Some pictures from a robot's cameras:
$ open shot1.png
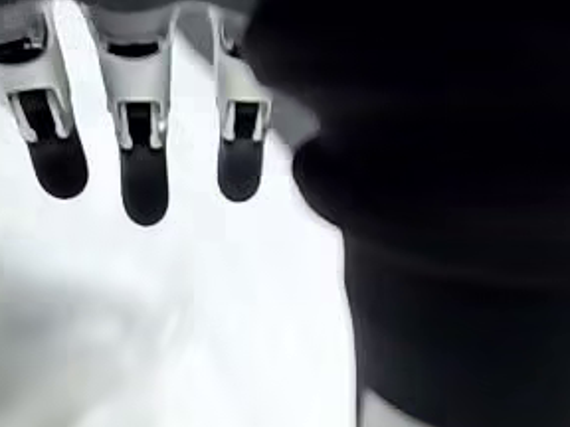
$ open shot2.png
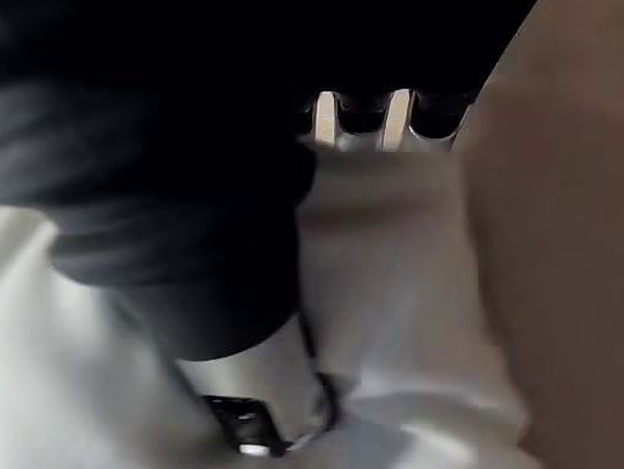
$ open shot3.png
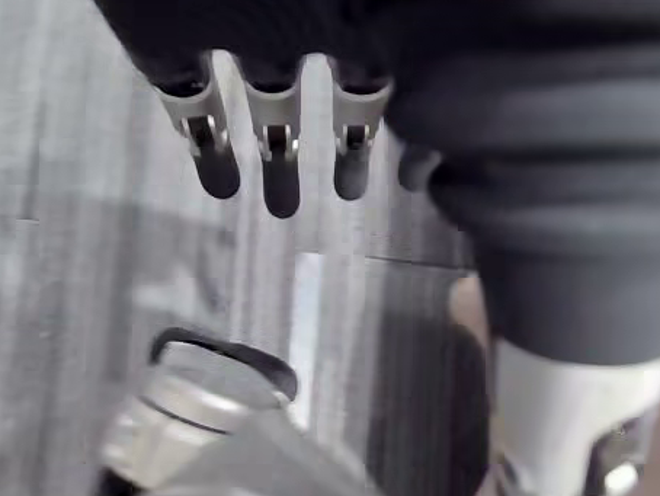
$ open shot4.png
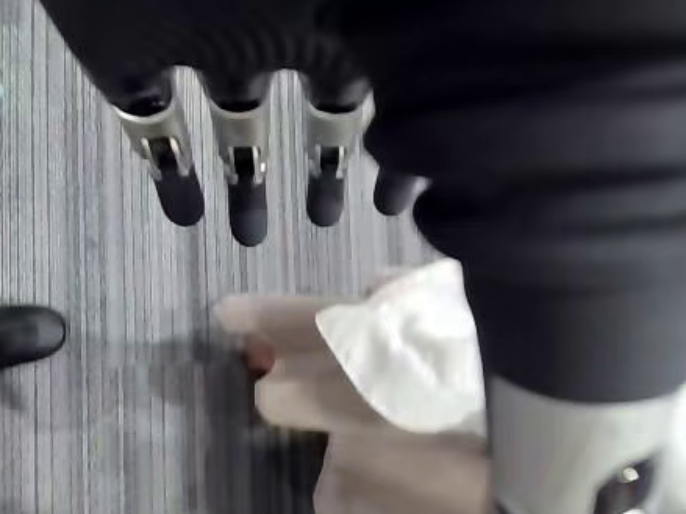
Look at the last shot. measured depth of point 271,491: 24.9 inches
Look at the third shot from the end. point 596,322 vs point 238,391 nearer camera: point 238,391
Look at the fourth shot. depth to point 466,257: 2.6 inches
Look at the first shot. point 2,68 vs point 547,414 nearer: point 547,414
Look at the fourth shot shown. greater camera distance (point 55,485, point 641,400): point 55,485
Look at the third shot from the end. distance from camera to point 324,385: 4.8 inches
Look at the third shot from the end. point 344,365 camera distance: 4.8 inches
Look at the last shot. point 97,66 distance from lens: 3.3 inches
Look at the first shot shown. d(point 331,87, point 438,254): 0.7 inches
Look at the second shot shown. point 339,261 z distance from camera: 4.9 inches
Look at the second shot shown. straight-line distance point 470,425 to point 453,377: 0.6 inches
